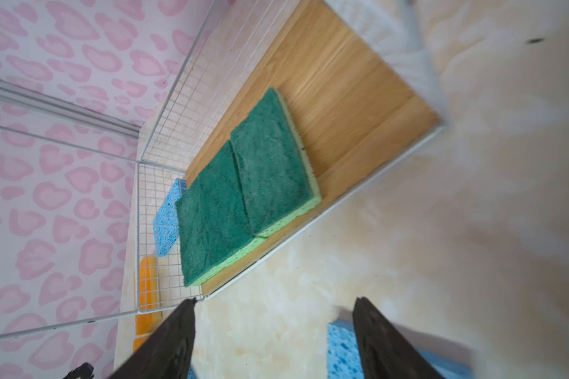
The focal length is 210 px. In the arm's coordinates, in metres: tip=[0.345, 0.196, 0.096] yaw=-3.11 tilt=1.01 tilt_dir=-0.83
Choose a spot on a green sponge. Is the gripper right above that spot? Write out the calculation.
Green sponge: at (276, 172)
Spot straight below the gripper: (358, 284)
Gap right in the picture ≈ -0.047 m
Gap up in the picture ≈ 0.082 m
Picture right, in the arm's axes = (cos(yaw), sin(yaw)) = (cos(-3.11), sin(-3.11)) = (-1.000, -0.032)
Picture up, in the arm's axes = (-sin(yaw), cos(yaw)) = (0.032, -1.000)
Move = gap right · picture right + gap up · picture up = -0.047 · (-1.000, -0.032) + 0.082 · (0.032, -1.000) = (0.050, -0.080) m
New position = tip + move = (0.345, 0.196) + (0.050, -0.080) = (0.395, 0.116) m
Length of the move = √(0.050² + (-0.080)²) = 0.094 m
Lined up (within 0.02 m)? 0.094 ≥ 0.02, so no
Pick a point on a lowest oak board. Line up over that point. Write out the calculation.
Lowest oak board: at (361, 118)
Spot straight below the gripper: (358, 284)
Gap right in the picture ≈ 0.020 m
Gap up in the picture ≈ 0.108 m
Picture right, in the arm's axes = (cos(yaw), sin(yaw)) = (cos(-3.11), sin(-3.11)) = (-1.000, -0.032)
Picture up, in the arm's axes = (-sin(yaw), cos(yaw)) = (0.032, -1.000)
Move = gap right · picture right + gap up · picture up = 0.020 · (-1.000, -0.032) + 0.108 · (0.032, -1.000) = (-0.017, -0.109) m
New position = tip + move = (0.345, 0.196) + (-0.017, -0.109) = (0.328, 0.087) m
Length of the move = √((-0.017)² + (-0.109)²) = 0.110 m
Lined up before moving (within 0.02 m)? 0.110 ≥ 0.02, so no
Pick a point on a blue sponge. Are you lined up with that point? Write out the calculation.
Blue sponge: at (165, 220)
Spot straight below the gripper: (358, 284)
Gap right in the picture ≈ -0.335 m
Gap up in the picture ≈ 0.065 m
Picture right, in the arm's axes = (cos(yaw), sin(yaw)) = (cos(-3.11), sin(-3.11)) = (-1.000, -0.032)
Picture up, in the arm's axes = (-sin(yaw), cos(yaw)) = (0.032, -1.000)
Move = gap right · picture right + gap up · picture up = -0.335 · (-1.000, -0.032) + 0.065 · (0.032, -1.000) = (0.337, -0.054) m
New position = tip + move = (0.345, 0.196) + (0.337, -0.054) = (0.682, 0.142) m
Length of the move = √(0.337² + (-0.054)²) = 0.341 m
Lined up (within 0.02 m)? 0.341 ≥ 0.02, so no
